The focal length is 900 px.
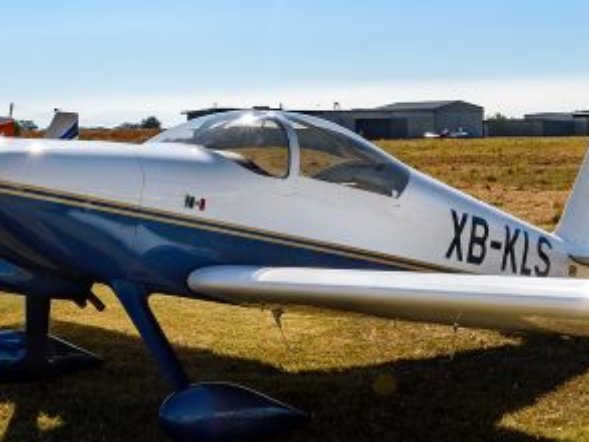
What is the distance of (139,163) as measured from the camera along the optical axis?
6311 mm

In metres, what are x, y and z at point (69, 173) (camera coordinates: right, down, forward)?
(-1.45, -0.31, 6.11)

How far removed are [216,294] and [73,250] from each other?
3.23 feet

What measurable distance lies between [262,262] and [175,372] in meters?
1.04

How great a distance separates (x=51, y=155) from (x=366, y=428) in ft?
9.11

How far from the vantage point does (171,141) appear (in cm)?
694

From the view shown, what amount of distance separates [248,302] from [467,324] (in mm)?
1738

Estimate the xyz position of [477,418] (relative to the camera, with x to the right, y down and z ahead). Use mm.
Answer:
(1308, 1422, 6328)

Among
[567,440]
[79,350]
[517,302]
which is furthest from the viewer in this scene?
[79,350]

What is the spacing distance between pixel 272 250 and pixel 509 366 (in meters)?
2.54

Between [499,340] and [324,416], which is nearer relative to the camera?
[324,416]

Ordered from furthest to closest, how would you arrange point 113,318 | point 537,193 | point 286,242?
point 537,193, point 113,318, point 286,242

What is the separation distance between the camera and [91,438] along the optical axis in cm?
615

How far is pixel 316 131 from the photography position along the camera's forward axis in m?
7.00

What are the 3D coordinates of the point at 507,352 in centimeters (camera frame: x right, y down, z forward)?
(199, 124, 824)

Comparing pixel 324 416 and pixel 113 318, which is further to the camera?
pixel 113 318

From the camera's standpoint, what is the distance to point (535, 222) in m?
18.9

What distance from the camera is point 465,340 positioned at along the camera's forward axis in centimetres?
873

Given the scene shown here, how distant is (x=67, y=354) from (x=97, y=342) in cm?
114

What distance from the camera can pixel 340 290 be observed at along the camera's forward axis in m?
5.36

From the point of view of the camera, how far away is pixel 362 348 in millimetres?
8541

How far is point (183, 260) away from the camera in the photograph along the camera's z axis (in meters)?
6.39

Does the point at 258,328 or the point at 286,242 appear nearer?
the point at 286,242
